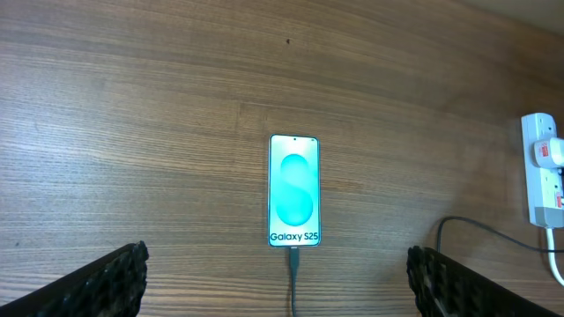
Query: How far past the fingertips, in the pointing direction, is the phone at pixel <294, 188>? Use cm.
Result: 25.3 centimetres
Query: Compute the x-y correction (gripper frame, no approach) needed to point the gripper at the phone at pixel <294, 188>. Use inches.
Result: Right by 0.6 inches, then down by 5.1 inches
